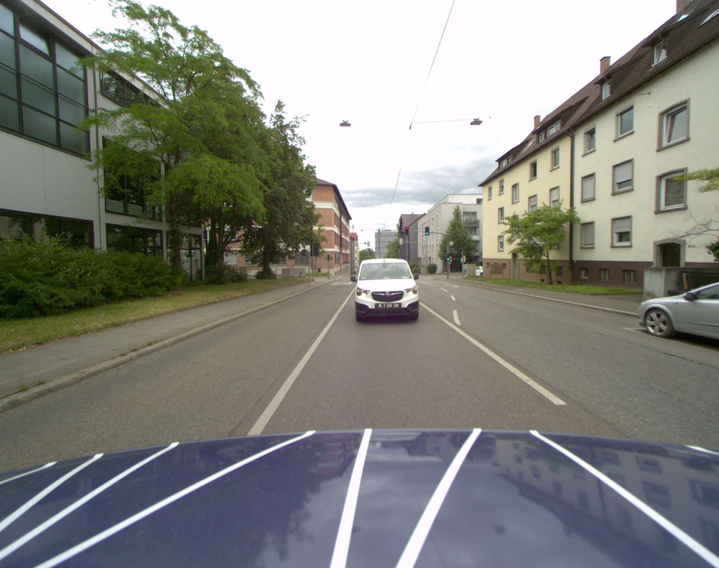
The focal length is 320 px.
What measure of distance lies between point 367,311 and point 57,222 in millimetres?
13270

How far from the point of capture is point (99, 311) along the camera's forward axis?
36.5 feet

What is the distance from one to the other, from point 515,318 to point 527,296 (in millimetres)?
7979

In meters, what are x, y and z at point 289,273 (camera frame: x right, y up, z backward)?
(-8.28, 1.36, -39.02)

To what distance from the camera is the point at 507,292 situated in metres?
19.6

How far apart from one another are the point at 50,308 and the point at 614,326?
15.7 metres

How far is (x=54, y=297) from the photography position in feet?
30.1

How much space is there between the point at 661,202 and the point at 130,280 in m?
23.1

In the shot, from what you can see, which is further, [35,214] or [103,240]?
[103,240]

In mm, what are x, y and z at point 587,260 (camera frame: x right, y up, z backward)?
(14306, 1458, -19725)

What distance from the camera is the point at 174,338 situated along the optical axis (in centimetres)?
782

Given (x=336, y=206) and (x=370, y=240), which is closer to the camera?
(x=370, y=240)

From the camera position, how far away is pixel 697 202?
41.7 feet

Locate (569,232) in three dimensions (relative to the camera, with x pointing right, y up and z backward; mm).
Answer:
(14360, 3544, -21439)

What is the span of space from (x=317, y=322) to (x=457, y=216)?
162 ft

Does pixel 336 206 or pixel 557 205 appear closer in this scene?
pixel 557 205

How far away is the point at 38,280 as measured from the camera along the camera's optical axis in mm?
9214

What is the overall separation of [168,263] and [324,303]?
23.9 feet

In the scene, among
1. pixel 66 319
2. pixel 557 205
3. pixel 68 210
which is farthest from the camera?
pixel 557 205

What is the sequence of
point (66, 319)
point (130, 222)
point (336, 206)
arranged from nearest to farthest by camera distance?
1. point (66, 319)
2. point (130, 222)
3. point (336, 206)

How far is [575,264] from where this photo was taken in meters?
20.9

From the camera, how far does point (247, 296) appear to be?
17.1 m

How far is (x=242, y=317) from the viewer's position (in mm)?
10770
